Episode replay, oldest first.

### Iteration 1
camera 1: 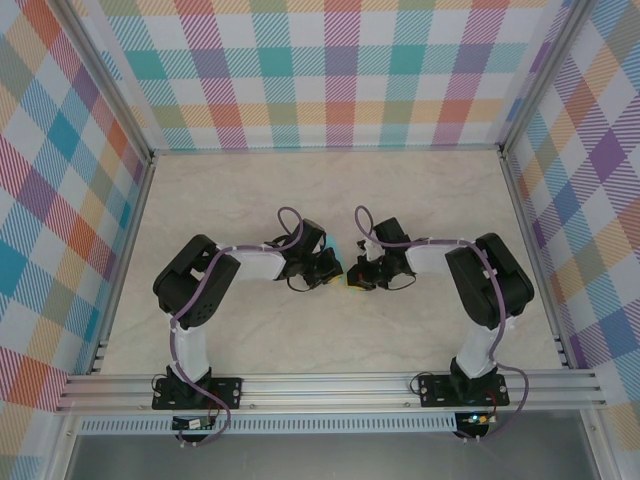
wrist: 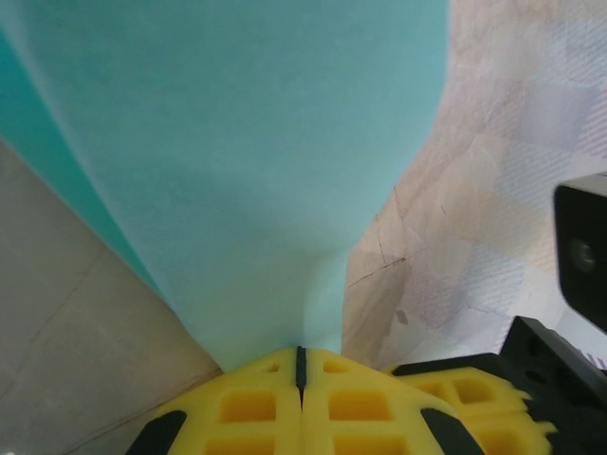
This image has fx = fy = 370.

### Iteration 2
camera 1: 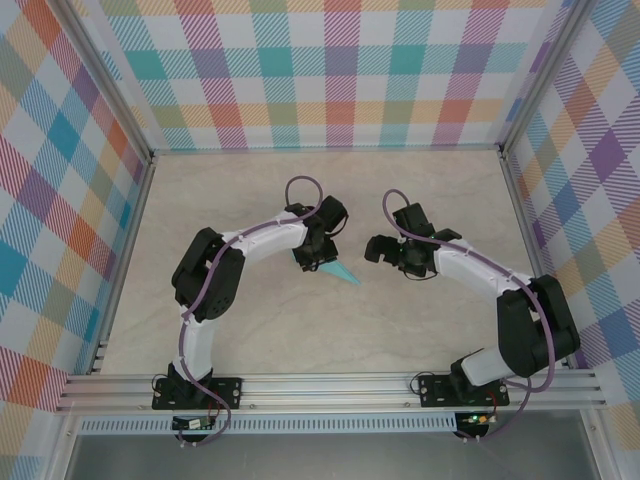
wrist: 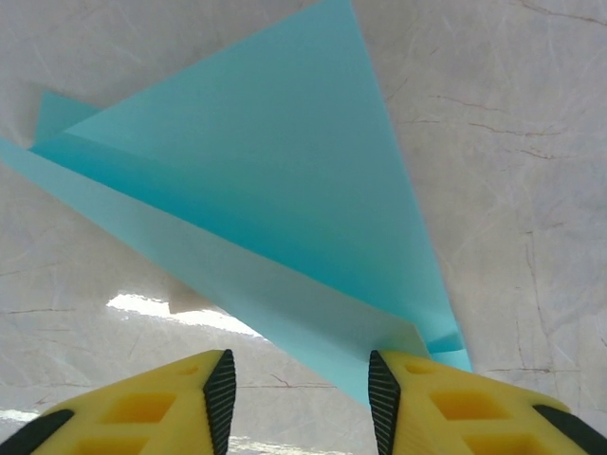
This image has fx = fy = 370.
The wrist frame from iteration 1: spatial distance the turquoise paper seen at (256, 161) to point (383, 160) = 1.5 in.
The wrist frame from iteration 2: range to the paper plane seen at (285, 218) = 4.1 in.
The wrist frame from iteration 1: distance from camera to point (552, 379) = 4.7 in.
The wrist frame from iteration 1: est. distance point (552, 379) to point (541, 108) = 4.2 in.
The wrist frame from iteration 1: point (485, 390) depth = 4.4 in.
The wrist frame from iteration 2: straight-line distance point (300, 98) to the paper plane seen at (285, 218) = 1.3 in.
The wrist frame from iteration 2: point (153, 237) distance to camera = 4.0 in.
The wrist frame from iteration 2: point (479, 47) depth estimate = 3.8 in.
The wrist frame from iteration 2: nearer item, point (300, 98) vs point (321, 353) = Point (300, 98).
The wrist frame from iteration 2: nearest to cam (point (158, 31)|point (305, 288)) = Point (158, 31).
